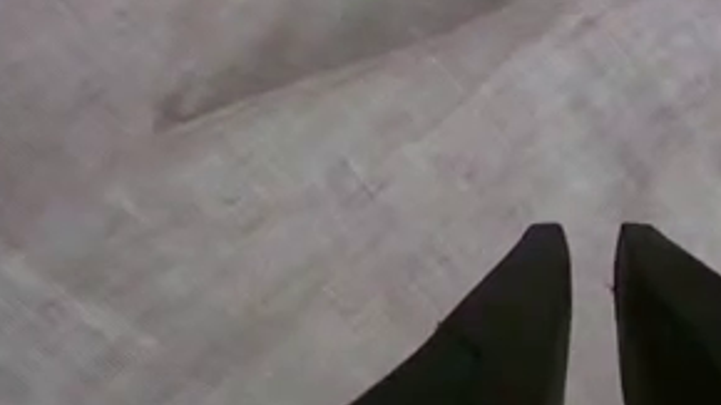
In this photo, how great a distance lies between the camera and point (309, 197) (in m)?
0.20

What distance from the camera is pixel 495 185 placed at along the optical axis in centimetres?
19.4

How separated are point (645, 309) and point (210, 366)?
0.407 ft

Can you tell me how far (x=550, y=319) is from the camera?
3.01 inches

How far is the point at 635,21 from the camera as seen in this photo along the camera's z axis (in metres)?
0.19

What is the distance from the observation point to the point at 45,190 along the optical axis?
8.85 inches

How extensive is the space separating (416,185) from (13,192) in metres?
0.10

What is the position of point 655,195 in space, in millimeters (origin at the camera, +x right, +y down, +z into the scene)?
(71, -1, 187)

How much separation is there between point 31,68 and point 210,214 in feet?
0.26

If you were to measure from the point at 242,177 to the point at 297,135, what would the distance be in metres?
0.02

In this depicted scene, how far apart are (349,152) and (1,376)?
0.274 ft

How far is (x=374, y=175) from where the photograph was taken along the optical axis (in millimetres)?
196

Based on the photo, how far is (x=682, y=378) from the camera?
0.07 m

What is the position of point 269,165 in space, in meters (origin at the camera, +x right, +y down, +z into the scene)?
(-0.021, -0.009, 0.196)

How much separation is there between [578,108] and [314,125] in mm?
64

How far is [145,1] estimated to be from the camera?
23.9cm

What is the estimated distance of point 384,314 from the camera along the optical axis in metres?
0.20

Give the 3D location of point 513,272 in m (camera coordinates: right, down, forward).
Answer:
(0.017, 0.008, 0.087)
